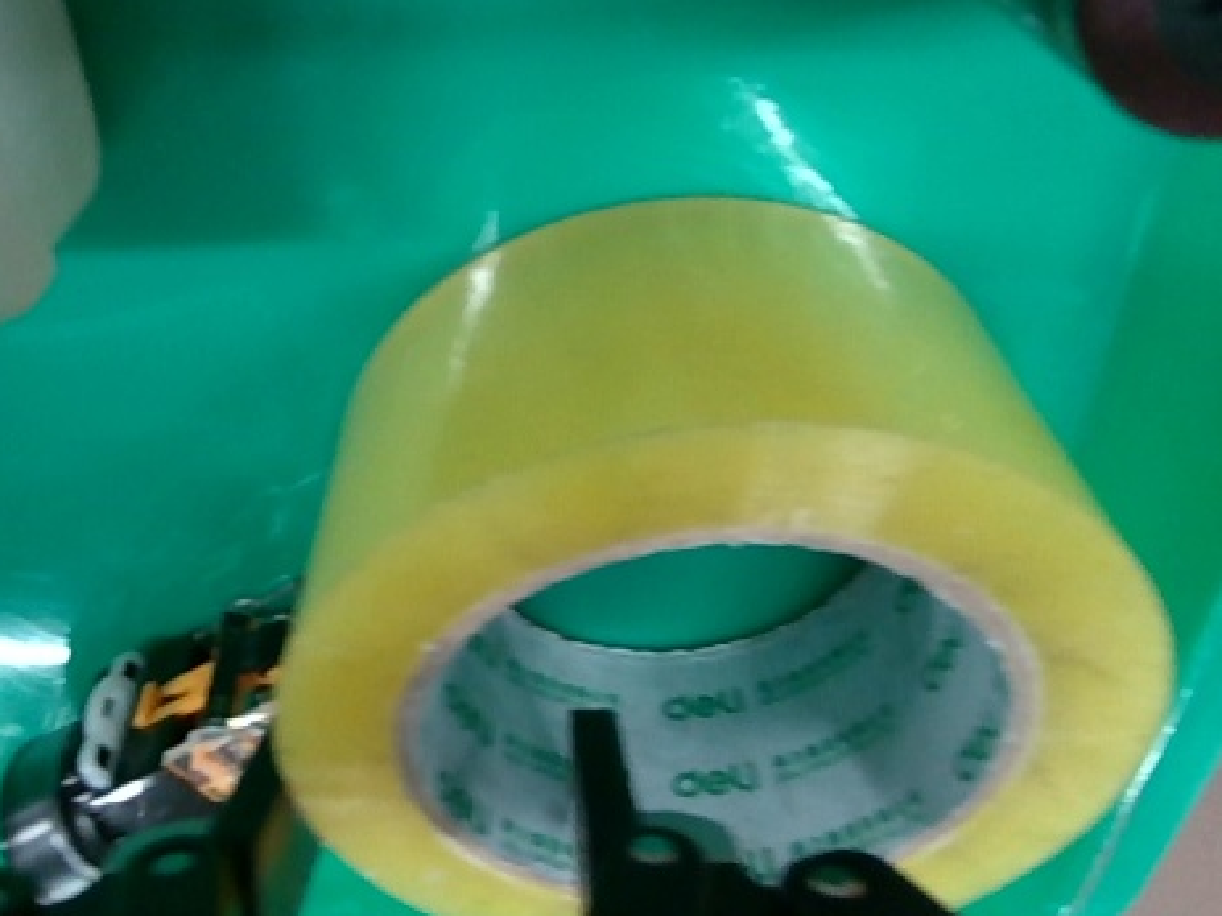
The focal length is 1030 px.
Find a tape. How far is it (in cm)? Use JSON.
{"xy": [642, 381], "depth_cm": 10.5}
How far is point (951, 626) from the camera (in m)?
0.142
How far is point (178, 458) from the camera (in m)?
0.162
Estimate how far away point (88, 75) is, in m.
0.126
